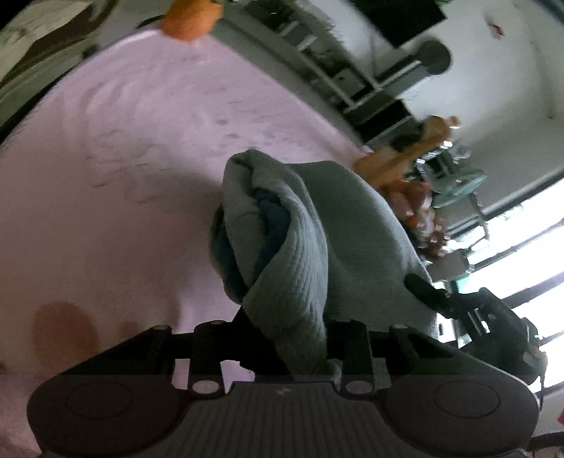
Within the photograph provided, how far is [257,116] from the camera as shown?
1.026 ft

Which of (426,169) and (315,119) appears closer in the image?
(315,119)

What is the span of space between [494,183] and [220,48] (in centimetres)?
310.9

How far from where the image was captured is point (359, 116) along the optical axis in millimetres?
2172

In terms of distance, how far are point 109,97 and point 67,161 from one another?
0.08m

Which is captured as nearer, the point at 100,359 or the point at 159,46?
the point at 100,359

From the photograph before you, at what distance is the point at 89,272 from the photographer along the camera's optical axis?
113 mm

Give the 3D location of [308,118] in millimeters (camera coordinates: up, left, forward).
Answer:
(242, -45, 447)

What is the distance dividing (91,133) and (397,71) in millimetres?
2491

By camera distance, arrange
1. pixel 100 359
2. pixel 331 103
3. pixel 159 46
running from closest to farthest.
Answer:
pixel 100 359, pixel 159 46, pixel 331 103

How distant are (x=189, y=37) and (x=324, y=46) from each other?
2104 millimetres

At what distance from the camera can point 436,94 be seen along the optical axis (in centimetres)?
197.1

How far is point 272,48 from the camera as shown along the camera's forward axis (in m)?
1.76

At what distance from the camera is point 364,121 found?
2216mm

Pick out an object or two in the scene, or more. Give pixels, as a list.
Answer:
- pink bedsheet (123, 158)

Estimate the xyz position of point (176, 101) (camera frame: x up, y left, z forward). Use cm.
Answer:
(14.7, 10.7, 21.7)

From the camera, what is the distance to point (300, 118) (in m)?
0.42

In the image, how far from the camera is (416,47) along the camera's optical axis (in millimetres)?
1632
